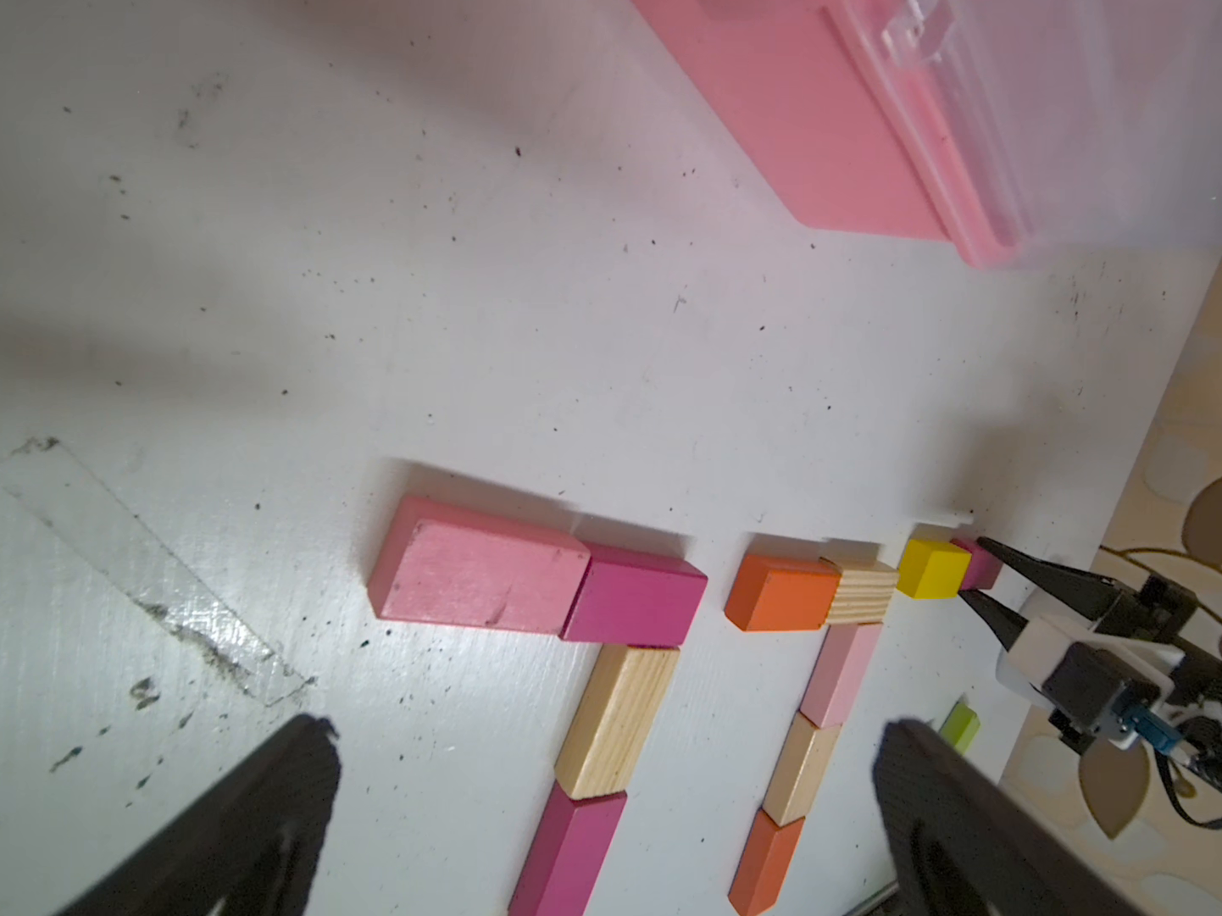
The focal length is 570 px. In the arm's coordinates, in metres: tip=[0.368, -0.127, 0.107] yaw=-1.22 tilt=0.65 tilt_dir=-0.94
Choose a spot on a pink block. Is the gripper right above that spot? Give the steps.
Pink block: at (469, 569)
Spot straight below the gripper: (445, 553)
Error right in the picture ≈ 0.006 m
Error up in the picture ≈ -0.007 m
Picture right, in the arm's axes = (cos(yaw), sin(yaw)) = (cos(-1.22), sin(-1.22)) = (0.344, -0.939)
Picture up, in the arm's axes = (-sin(yaw), cos(yaw)) = (0.939, 0.344)
Move = error right * picture right + error up * picture up = 0.006 * (0.344, -0.939) + (-0.007) * (0.939, 0.344) = (-0.005, -0.008) m
Target = tip + move = (0.368, -0.127) + (-0.005, -0.008) = (0.363, -0.135) m
Length of the move = sqrt((-0.005)^2 + (-0.008)^2) = 0.009 m
Lined up (within 0.02 m)? 0.009 < 0.02, so yes
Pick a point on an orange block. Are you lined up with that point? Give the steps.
Orange block: at (785, 593)
Spot straight below the gripper: (445, 553)
Error right in the picture ≈ 0.150 m
Error up in the picture ≈ -0.068 m
Picture right, in the arm's axes = (cos(yaw), sin(yaw)) = (cos(-1.22), sin(-1.22)) = (0.344, -0.939)
Picture up, in the arm's axes = (-sin(yaw), cos(yaw)) = (0.939, 0.344)
Move = error right * picture right + error up * picture up = 0.150 * (0.344, -0.939) + (-0.068) * (0.939, 0.344) = (-0.012, -0.164) m
Target = tip + move = (0.368, -0.127) + (-0.012, -0.164) = (0.356, -0.291) m
Length of the move = sqrt((-0.012)^2 + (-0.164)^2) = 0.164 m
Lined up (within 0.02 m)? 0.164 >= 0.02, so no
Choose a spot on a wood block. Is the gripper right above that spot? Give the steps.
Wood block: at (632, 674)
Spot straight below the gripper: (445, 553)
Error right in the picture ≈ 0.067 m
Error up in the picture ≈ -0.070 m
Picture right, in the arm's axes = (cos(yaw), sin(yaw)) = (cos(-1.22), sin(-1.22)) = (0.344, -0.939)
Picture up, in the arm's axes = (-sin(yaw), cos(yaw)) = (0.939, 0.344)
Move = error right * picture right + error up * picture up = 0.067 * (0.344, -0.939) + (-0.070) * (0.939, 0.344) = (-0.043, -0.087) m
Target = tip + move = (0.368, -0.127) + (-0.043, -0.087) = (0.325, -0.214) m
Length of the move = sqrt((-0.043)^2 + (-0.087)^2) = 0.097 m
Lined up (within 0.02 m)? 0.097 >= 0.02, so no
